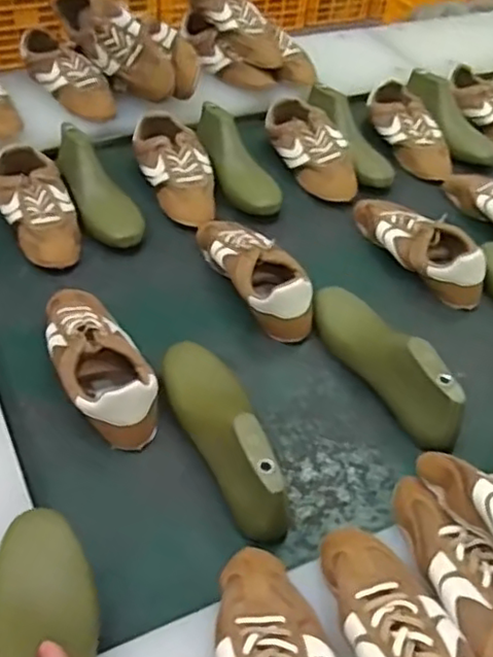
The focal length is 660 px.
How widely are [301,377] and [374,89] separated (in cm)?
72.0

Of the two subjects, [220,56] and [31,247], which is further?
[220,56]

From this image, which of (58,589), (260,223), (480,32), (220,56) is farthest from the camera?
(480,32)

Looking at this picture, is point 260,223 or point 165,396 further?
point 260,223

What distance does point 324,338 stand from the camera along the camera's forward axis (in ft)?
2.936

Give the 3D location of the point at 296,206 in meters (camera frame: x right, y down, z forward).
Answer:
(0.084, -0.206, 1.135)

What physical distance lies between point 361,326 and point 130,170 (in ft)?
1.649

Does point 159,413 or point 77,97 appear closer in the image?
point 159,413

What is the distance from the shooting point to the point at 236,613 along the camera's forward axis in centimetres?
52.7

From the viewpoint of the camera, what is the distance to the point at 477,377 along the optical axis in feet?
2.945

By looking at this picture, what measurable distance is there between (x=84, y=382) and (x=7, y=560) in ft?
0.843

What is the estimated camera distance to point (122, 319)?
2.878 ft

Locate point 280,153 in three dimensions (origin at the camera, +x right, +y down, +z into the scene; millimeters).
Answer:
(59, -307, 1183)

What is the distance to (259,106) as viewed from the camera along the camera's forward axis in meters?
1.322

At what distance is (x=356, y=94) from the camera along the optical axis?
1329 mm

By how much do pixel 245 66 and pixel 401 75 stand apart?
0.341 meters

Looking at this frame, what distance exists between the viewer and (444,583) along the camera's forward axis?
562 mm

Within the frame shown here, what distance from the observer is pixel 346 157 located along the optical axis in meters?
1.134

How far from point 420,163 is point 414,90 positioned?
21.3 centimetres

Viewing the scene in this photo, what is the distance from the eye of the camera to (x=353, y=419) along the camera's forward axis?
80.6 centimetres

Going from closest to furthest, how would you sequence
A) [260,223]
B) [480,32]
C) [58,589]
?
[58,589], [260,223], [480,32]

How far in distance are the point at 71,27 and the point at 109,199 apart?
14.58 inches

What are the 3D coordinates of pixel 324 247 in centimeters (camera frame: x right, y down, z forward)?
(12.4, -12.8, 106.5)
